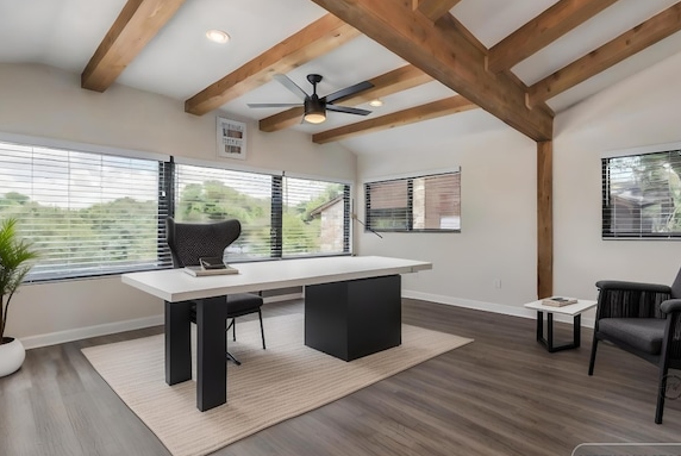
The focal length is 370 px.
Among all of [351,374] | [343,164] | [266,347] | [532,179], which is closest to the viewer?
[351,374]

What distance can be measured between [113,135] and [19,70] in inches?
32.6

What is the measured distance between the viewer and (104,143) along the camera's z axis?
11.9 feet

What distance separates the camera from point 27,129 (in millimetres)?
3198

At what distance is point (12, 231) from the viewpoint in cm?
281

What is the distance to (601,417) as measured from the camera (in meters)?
2.04

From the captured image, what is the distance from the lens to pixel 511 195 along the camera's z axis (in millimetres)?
4453

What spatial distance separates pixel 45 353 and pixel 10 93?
222cm

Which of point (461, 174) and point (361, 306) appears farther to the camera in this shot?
point (461, 174)

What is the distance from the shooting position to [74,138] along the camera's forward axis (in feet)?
11.3

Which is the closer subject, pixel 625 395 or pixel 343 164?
pixel 625 395

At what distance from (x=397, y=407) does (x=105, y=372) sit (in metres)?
2.09

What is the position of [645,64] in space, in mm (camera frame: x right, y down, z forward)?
(2861, -1527, 3468)

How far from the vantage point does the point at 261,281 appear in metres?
2.17

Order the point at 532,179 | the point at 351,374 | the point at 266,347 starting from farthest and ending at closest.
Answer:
the point at 532,179 > the point at 266,347 > the point at 351,374

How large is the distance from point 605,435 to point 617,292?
3.80 ft

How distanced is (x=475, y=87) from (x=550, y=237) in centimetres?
212

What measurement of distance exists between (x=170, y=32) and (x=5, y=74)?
5.19 ft

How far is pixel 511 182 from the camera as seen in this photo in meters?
4.46

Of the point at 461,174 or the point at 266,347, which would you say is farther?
the point at 461,174

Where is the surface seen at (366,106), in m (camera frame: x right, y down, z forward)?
(0.31, -1.46, 4.44)

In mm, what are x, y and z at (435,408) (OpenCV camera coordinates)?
(557, 1067, 2139)

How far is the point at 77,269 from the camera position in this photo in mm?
3506
